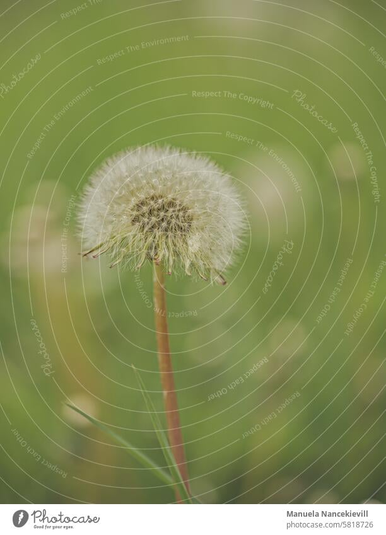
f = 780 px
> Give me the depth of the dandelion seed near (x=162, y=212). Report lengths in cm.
Looks like 20 centimetres.
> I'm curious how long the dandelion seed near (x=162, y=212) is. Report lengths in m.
Probably 0.04 metres.
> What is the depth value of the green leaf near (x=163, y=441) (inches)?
It's 8 inches away.
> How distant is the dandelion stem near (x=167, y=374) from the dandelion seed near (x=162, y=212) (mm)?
Looks like 42 millimetres.
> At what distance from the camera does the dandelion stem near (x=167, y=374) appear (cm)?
Roughly 20 centimetres.
